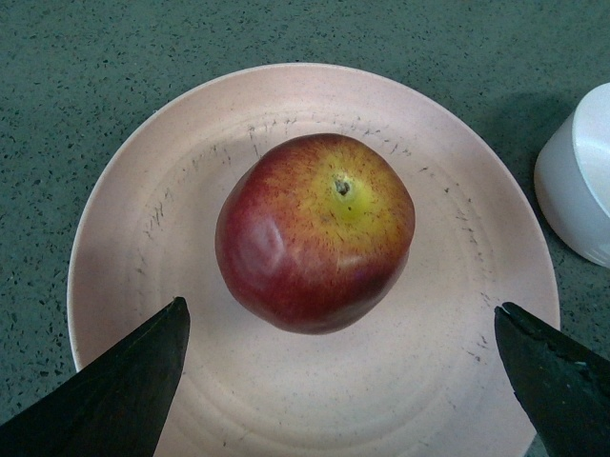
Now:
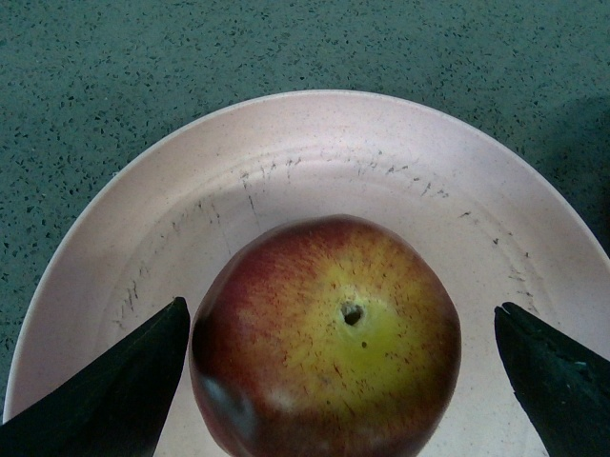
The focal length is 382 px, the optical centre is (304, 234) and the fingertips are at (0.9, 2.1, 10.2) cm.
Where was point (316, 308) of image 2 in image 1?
[319, 177]
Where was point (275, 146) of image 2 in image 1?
[277, 107]
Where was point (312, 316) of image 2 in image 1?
[316, 182]
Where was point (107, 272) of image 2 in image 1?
[140, 192]
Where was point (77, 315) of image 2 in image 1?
[117, 221]
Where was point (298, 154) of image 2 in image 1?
[295, 115]
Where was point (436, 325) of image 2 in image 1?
[397, 199]
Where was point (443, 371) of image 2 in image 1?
[402, 227]
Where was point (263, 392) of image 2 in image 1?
[283, 227]
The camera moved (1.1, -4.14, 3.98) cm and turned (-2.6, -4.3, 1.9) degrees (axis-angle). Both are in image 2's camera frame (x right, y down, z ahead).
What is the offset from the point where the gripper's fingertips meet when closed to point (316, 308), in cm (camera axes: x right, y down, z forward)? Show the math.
Match in image 1: (319, 177)
Lens distortion: small
With the camera's turn undone = (319, 177) rotated by (2.6, 4.3, -1.9) degrees = (346, 158)
Parallax in y = 158 - 308 = -150 px
Pixels from centre = 158 - 234 = -76 px
Depth = (focal length * move down - pixels from centre * move ahead) / parallax = (382 * (-4.14) - (-76) * 3.98) / (-150) = (-1581.48 - (-302.48)) / (-150) = -1279 / (-150) = 8.5 cm
Right of the camera = (x - centre x) * depth / focal length = (316 - 304) * 8.5 / 382 = 0.3 cm
Down from the camera = (y - centre y) * depth / focal length = (308 - 234) * 8.5 / 382 = 1.6 cm
Offset = (right, down, depth) - fingertips = (0.3, 1.6, 8.5) - (0.9, 2.1, 10.2) = (-0.6, -0.5, -1.7) cm
Between the fingers? maybe
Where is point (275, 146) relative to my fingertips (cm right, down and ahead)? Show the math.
Match in image 1: (277, 107)
Lens distortion: small
With the camera's turn undone = (277, 107) rotated by (2.6, 4.3, -1.9) degrees = (301, 88)
Parallax in y = 88 - 146 = -58 px
Pixels from centre = 88 - 234 = -146 px
Depth = (focal length * move down - pixels from centre * move ahead) / parallax = (382 * (-4.14) - (-146) * 3.98) / (-58) = (-1581.48 - (-581.08)) / (-58) = -1000.4 / (-58) = 17.2 cm
Right of the camera = (x - centre x) * depth / focal length = (275 - 304) * 17.2 / 382 = -1.3 cm
Down from the camera = (y - centre y) * depth / focal length = (146 - 234) * 17.2 / 382 = -4.0 cm
Offset = (right, down, depth) - fingertips = (-1.3, -4.0, 17.2) - (0.9, 2.1, 10.2) = (-2.2, -6.1, 7.0) cm
Between the fingers? no
